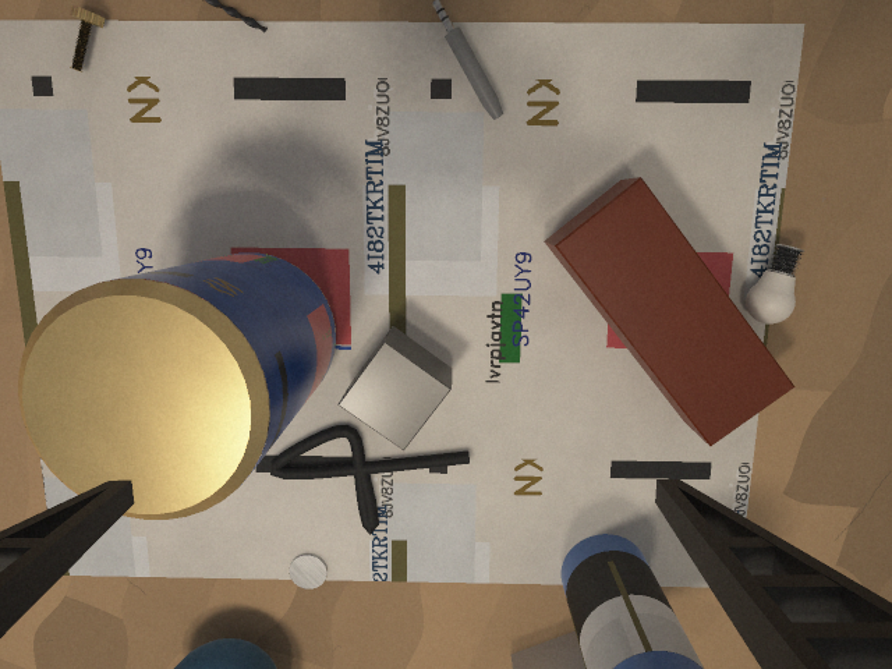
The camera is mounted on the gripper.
| TCP lateral offset to the plug | right by 2 cm |
| TCP lateral offset to the spot at (87,600) | left by 18 cm |
| TCP lateral offset to the bolt | left by 14 cm |
| TCP lateral offset to the can | left by 7 cm |
| TCP lateral offset to the block at (669,310) | right by 10 cm |
| TCP lateral offset to the coin | left by 6 cm |
